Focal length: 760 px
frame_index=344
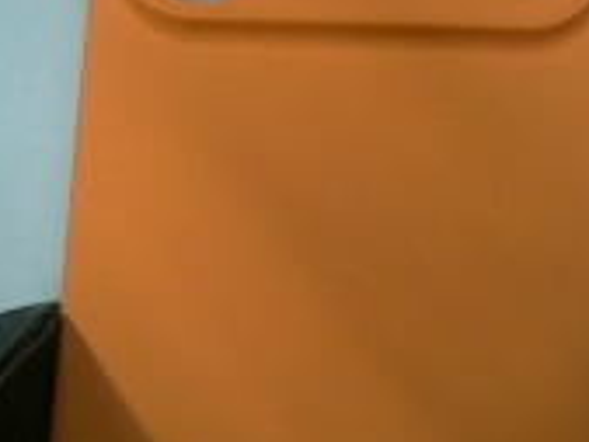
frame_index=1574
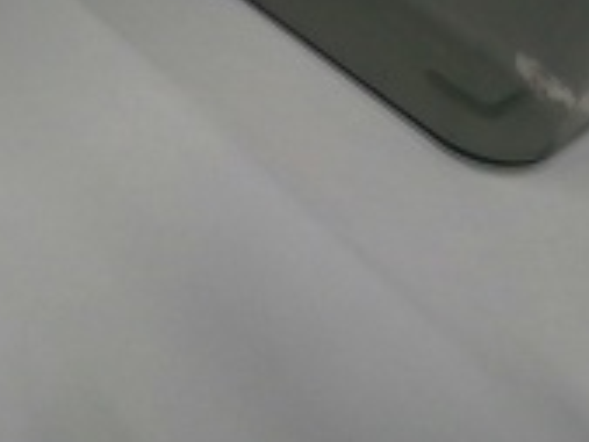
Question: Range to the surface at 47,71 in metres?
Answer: It's 0.197 meters away.

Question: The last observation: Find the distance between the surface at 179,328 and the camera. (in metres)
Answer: Maybe 0.150 meters.

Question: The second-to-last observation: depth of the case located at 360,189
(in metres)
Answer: I'd estimate 0.087 meters.

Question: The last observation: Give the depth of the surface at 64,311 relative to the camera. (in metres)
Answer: Around 0.149 meters.

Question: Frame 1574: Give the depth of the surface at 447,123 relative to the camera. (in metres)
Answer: Roughly 0.199 meters.

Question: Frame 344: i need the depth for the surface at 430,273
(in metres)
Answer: I'd say 0.084 meters.

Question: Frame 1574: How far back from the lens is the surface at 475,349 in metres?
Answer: Looks like 0.156 meters.

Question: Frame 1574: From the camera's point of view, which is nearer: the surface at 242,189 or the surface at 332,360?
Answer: Going with the surface at 332,360.

